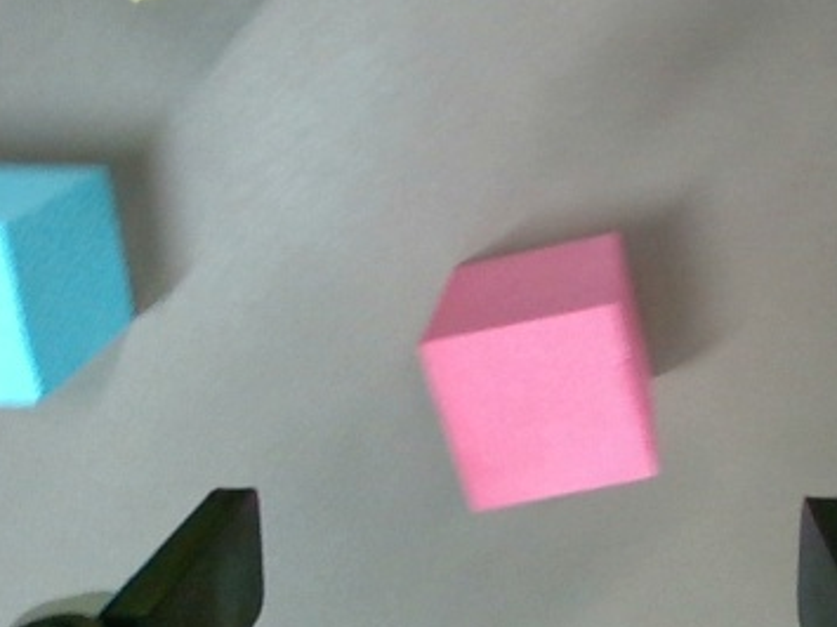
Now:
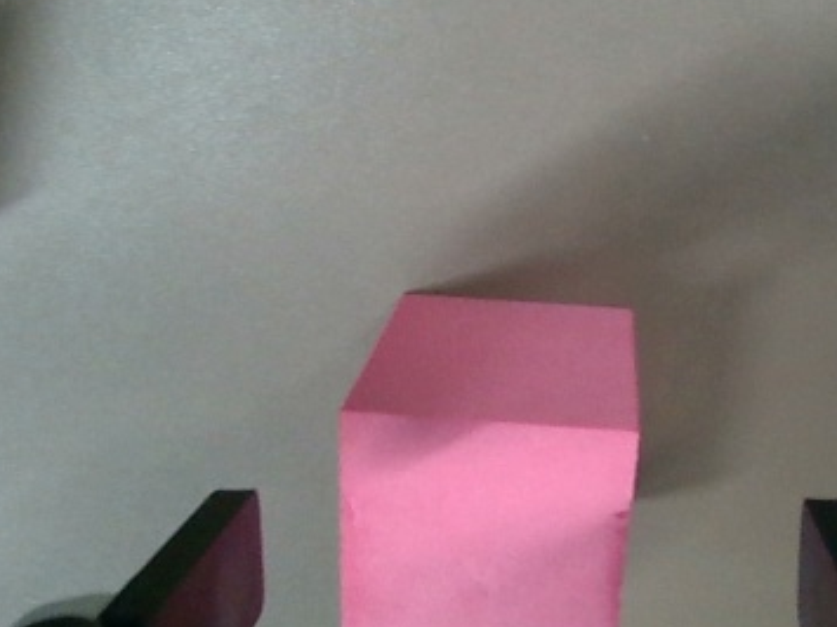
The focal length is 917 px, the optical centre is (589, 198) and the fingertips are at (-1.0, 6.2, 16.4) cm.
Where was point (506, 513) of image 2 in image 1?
[549, 383]
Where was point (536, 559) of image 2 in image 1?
[578, 409]
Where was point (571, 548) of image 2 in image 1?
[600, 394]
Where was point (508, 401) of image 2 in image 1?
[533, 308]
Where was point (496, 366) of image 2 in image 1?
[523, 291]
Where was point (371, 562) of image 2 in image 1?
[467, 442]
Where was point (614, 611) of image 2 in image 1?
[645, 431]
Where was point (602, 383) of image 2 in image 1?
[597, 279]
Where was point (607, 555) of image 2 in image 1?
[628, 392]
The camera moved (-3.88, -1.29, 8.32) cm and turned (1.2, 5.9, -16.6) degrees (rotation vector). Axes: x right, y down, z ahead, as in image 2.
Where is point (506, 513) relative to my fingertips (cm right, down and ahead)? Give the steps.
Same point in image 1: (549, 383)
Lens distortion: small
With the camera's turn undone = (549, 383) rotated by (-1.2, -5.9, 16.6) degrees = (399, 372)
Disparity in y = 372 - 513 = -141 px
Pixels from centre = 372 - 198 = 174 px
Depth = (focal length * move down - pixels from centre * move ahead) / disparity = (917 * (-1.29) - 174 * 8.32) / (-141) = (-1182.93 - 1447.68) / (-141) = -2630.61 / (-141) = 18.7 cm
Right of the camera = (x - centre x) * depth / focal length = (506 - 589) * 18.7 / 917 = -1.7 cm
Down from the camera = (y - centre y) * depth / focal length = (513 - 198) * 18.7 / 917 = 6.4 cm
Offset = (right, down, depth) - fingertips = (-1.7, 6.4, 18.7) - (-1.0, 6.2, 16.4) = (-0.7, 0.2, 2.3) cm
Between the fingers? no
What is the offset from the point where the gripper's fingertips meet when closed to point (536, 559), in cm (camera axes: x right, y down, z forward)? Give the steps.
Same point in image 1: (578, 409)
Lens distortion: small
With the camera's turn undone = (578, 409) rotated by (-1.2, -5.9, 16.6) degrees = (420, 405)
Disparity in y = 405 - 559 = -154 px
Pixels from centre = 405 - 198 = 207 px
Depth = (focal length * move down - pixels from centre * move ahead) / disparity = (917 * (-1.29) - 207 * 8.32) / (-154) = (-1182.93 - 1722.24) / (-154) = -2905.17 / (-154) = 18.9 cm
Right of the camera = (x - centre x) * depth / focal length = (536 - 589) * 18.9 / 917 = -1.1 cm
Down from the camera = (y - centre y) * depth / focal length = (559 - 198) * 18.9 / 917 = 7.4 cm
Offset = (right, down, depth) - fingertips = (-1.1, 7.4, 18.9) - (-1.0, 6.2, 16.4) = (-0.1, 1.2, 2.5) cm
Between the fingers? no
